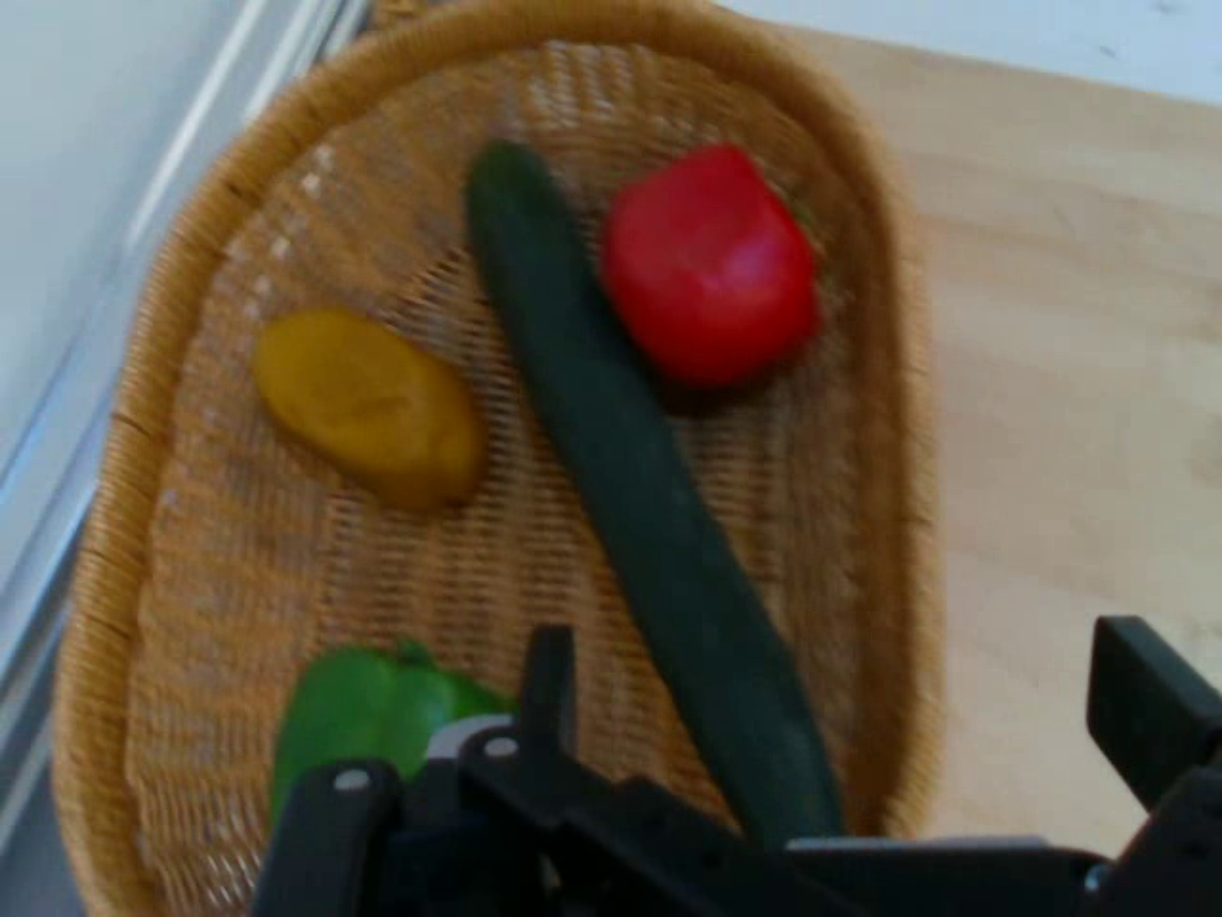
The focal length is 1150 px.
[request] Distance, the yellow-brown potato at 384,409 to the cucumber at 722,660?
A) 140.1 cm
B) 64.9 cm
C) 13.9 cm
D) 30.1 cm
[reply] C) 13.9 cm
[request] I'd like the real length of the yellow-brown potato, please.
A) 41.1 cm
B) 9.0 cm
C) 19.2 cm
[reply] B) 9.0 cm
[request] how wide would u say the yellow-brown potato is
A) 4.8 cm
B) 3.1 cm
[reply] A) 4.8 cm
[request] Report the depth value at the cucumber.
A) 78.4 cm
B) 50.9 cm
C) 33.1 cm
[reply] C) 33.1 cm
